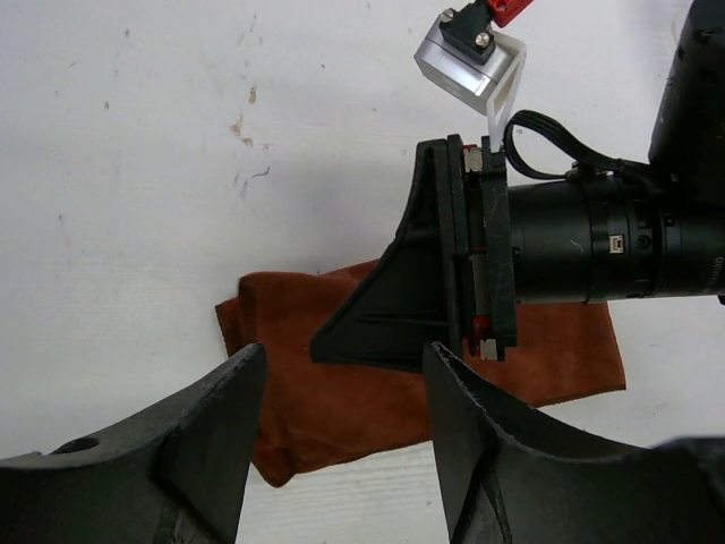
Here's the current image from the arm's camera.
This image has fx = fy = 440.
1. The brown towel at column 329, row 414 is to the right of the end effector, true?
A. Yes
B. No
B
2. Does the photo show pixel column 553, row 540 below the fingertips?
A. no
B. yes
B
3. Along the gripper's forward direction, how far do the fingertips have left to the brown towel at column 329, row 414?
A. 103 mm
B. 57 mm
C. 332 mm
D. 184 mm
B
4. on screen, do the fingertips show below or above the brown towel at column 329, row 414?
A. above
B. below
A
